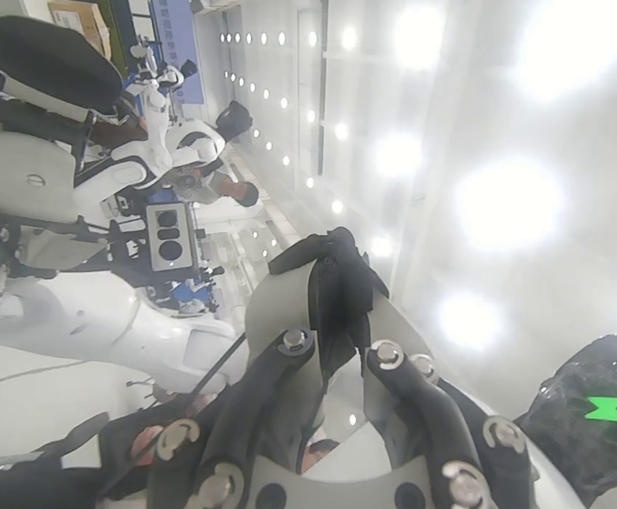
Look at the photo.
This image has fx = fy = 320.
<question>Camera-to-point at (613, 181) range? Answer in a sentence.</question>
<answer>The point at (613, 181) appears at a camera distance of 11 feet.</answer>
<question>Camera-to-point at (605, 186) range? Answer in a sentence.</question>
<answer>The point at (605, 186) appears at a camera distance of 11 feet.</answer>
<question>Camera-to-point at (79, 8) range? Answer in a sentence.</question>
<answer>The point at (79, 8) appears at a camera distance of 6 feet.</answer>
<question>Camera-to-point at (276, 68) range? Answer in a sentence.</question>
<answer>The point at (276, 68) appears at a camera distance of 27 feet.</answer>
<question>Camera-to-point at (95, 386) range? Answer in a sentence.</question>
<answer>The point at (95, 386) appears at a camera distance of 9 feet.</answer>
